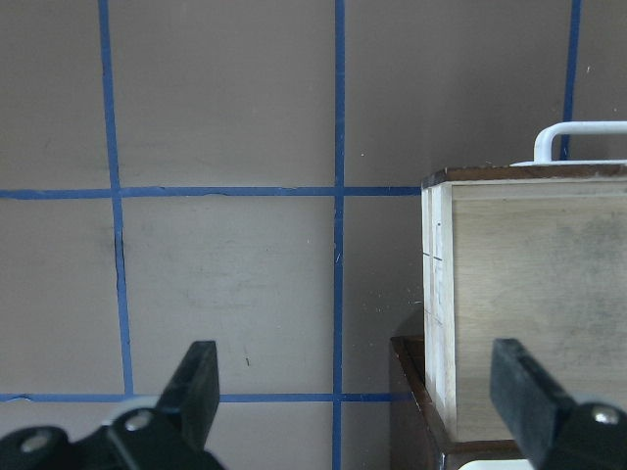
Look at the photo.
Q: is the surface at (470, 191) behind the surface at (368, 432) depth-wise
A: no
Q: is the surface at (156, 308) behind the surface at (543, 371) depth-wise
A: yes
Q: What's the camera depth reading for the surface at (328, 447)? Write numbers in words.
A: fifty-three centimetres
